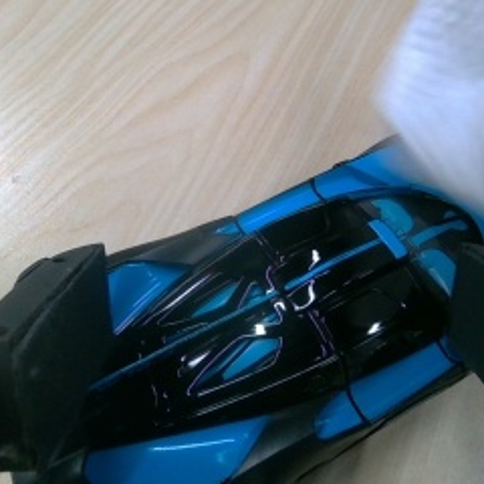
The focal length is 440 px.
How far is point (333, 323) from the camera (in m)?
0.094
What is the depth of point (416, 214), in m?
0.120
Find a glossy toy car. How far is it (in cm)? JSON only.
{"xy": [281, 307], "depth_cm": 9.5}
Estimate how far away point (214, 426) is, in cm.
8.9
